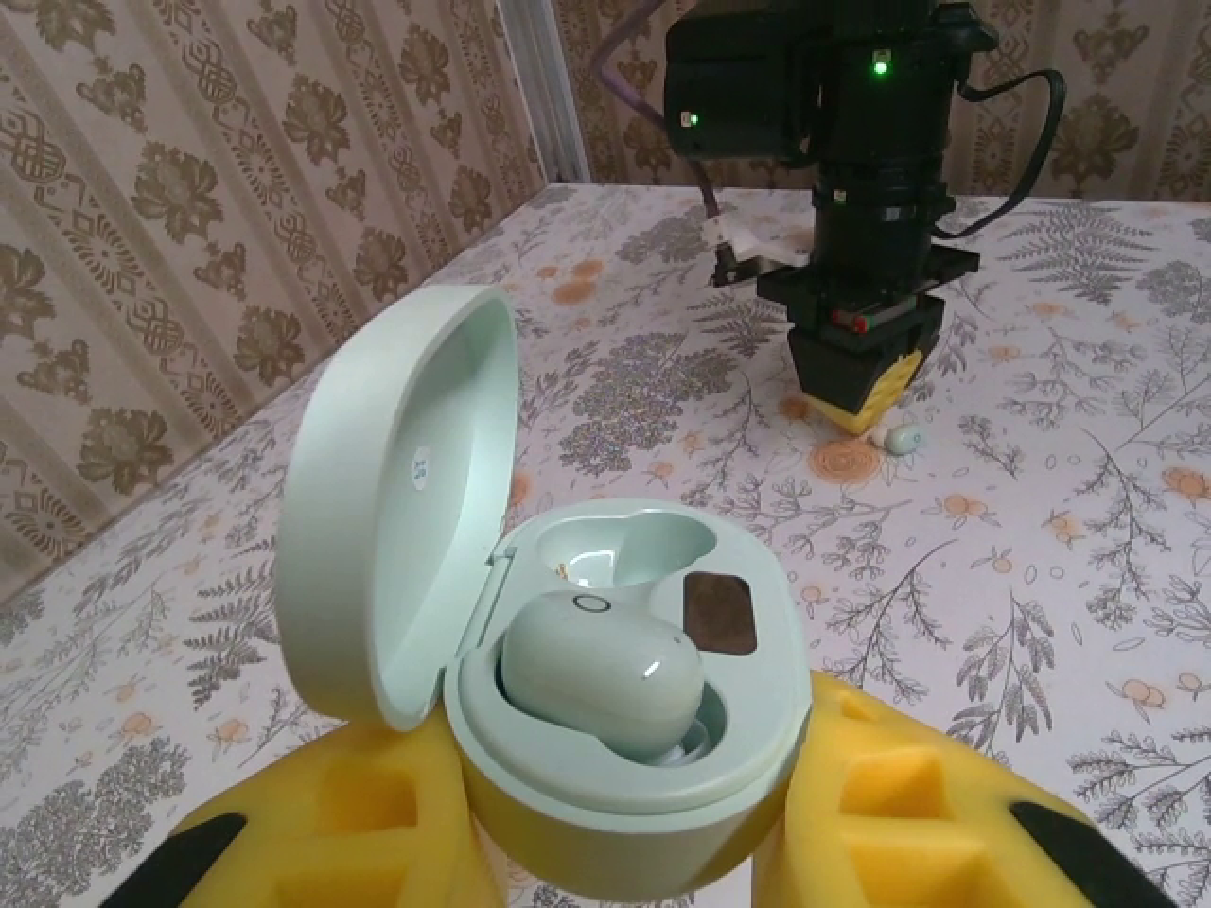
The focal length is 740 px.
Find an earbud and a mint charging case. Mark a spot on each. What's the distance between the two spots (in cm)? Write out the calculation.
Earbud: pixel (595, 666), depth ≈ 7.4 cm
Mint charging case: pixel (402, 581), depth ≈ 9.0 cm
Difference across the image ≈ 2.5 cm
Depth difference = 9.0 - 7.4 = 1.6 cm
Distance = sqrt(difference across the image^2 + depth difference^2) = sqrt(2.5^2 + 1.6^2) = 3.0 cm
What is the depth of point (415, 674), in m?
0.08
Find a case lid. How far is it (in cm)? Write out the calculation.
Pixel: (392, 632)
Opposite edges: (351, 717), (438, 285)
Span in the image = sqrt((438 - 351)^2 + (717 - 285)^2) = 441 px
Physical span ≈ 4.8 cm
Depth = focal length * physical span / span in the image = 740 * 4.8 / 441 = 8.1 cm
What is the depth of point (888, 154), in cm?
32.1
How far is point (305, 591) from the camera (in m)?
0.07
